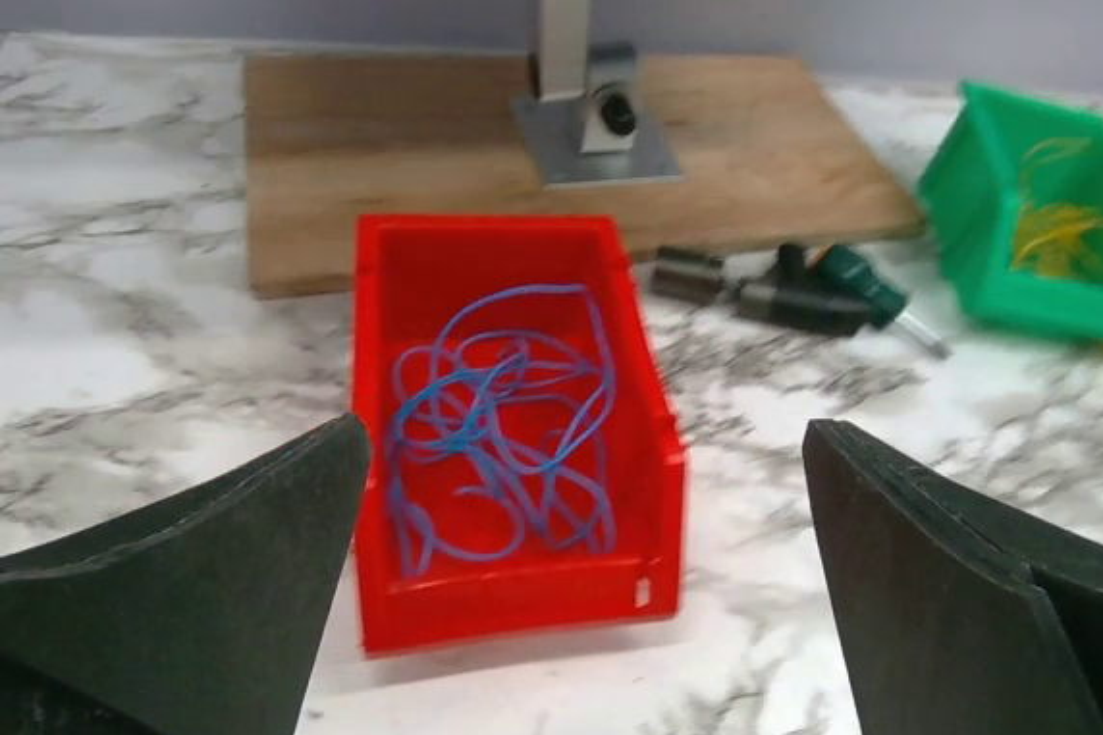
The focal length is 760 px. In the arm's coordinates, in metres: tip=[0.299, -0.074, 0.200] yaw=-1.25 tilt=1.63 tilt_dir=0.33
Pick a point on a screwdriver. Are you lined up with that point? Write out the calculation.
Screwdriver: at (841, 269)
Where the gripper would land, going straight down: (529, 731)
Offset right in the image ≈ 0.163 m
Offset up in the image ≈ 0.253 m
Image right, in the arm's axes = (cos(yaw), sin(yaw)) = (cos(-1.25), sin(-1.25)) = (0.315, -0.949)
Image up, in the arm's axes = (-sin(yaw), cos(yaw)) = (0.949, 0.315)
Move = offset right * image right + offset up * image up = 0.163 * (0.315, -0.949) + 0.253 * (0.949, 0.315) = (0.291, -0.075) m
Goal = tip + move = (0.299, -0.074) + (0.291, -0.075) = (0.590, -0.149) m
Length of the move = sqrt(0.291^2 + (-0.075)^2) = 0.301 m
Lined up (within 0.02 m)? 0.301 >= 0.02, so no
